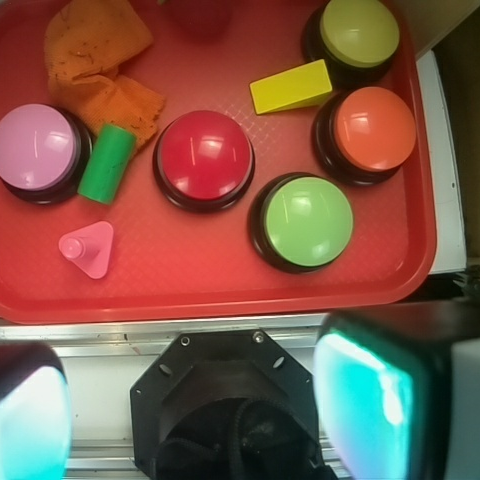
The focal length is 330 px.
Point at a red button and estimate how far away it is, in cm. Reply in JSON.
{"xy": [204, 158], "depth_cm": 26.3}
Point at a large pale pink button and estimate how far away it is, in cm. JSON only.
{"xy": [37, 150], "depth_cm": 26.0}
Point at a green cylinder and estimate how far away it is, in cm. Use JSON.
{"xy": [107, 162], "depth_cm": 26.4}
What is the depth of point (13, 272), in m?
0.289
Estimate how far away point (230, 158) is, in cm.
26.5
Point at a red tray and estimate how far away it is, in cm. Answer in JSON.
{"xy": [192, 284], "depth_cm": 29.4}
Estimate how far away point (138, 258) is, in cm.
29.2
